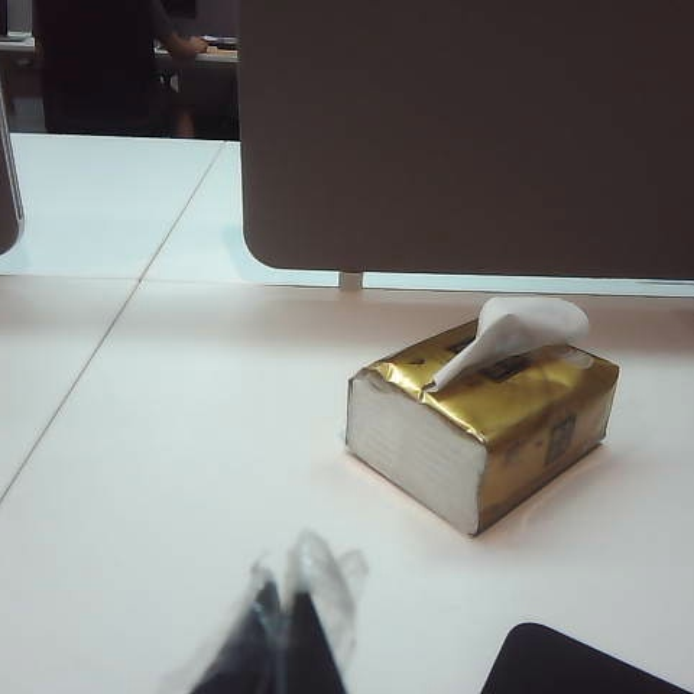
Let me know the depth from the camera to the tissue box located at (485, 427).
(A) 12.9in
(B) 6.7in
A
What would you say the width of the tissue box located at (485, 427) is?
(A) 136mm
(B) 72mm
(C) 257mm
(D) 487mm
A
